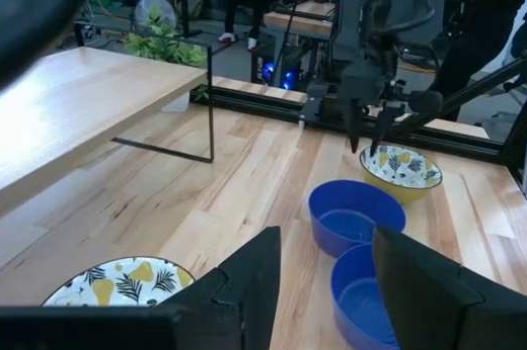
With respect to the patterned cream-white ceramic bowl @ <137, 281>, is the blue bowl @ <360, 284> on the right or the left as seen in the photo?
right
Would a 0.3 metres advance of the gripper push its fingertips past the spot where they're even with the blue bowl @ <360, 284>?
yes
